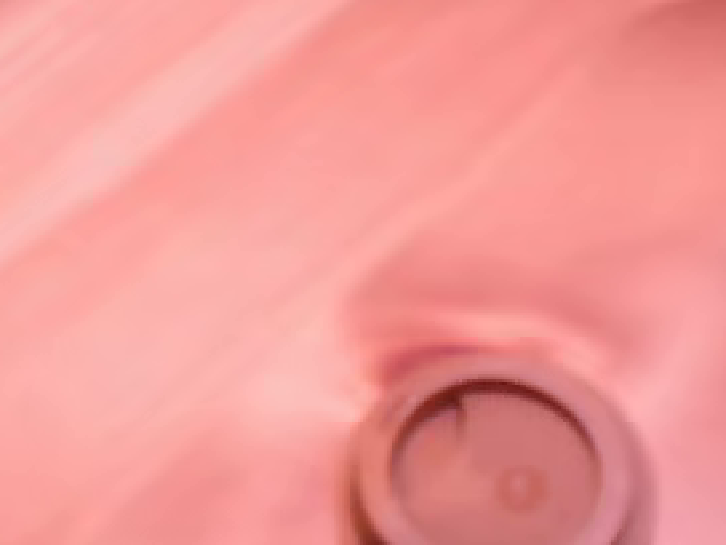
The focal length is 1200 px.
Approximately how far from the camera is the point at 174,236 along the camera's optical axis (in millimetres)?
202

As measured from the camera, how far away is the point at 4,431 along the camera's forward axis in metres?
0.179

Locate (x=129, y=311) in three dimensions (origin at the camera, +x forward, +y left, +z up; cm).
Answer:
(19.2, 3.7, -0.6)

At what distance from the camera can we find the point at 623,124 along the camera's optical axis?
21.8 cm

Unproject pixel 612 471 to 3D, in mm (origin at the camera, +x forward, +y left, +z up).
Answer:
(105, -22, -18)

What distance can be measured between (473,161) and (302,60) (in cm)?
4.0

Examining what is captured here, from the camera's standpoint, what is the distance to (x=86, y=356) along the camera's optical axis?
18.7cm

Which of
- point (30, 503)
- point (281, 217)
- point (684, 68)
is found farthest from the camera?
point (684, 68)

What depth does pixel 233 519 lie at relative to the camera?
0.170m

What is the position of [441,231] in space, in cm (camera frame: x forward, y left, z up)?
(20.3, -1.3, 0.7)

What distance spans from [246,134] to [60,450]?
0.067m

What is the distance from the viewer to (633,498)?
107mm

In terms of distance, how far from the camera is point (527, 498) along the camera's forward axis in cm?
10.6

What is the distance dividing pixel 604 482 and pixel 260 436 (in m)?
0.083

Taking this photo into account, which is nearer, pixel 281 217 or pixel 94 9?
pixel 281 217

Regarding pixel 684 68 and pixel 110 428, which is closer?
pixel 110 428

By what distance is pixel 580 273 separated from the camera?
197 mm

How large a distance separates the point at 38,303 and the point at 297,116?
5.7 cm

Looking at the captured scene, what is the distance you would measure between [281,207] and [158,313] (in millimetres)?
29

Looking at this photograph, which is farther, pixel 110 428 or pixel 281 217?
pixel 281 217

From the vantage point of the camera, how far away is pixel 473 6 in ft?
0.779

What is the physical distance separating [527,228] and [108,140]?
0.245 feet

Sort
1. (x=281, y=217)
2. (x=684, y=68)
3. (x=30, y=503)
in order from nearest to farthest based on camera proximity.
1. (x=30, y=503)
2. (x=281, y=217)
3. (x=684, y=68)
